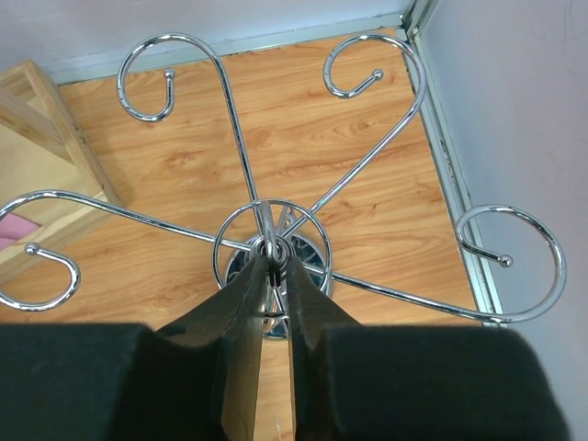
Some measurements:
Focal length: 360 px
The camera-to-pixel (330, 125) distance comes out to 528 mm.
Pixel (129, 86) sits 535 mm from the camera.
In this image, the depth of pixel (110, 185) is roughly 498 mm.
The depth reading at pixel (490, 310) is 505 mm.
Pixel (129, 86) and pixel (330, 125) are 308 mm apart.
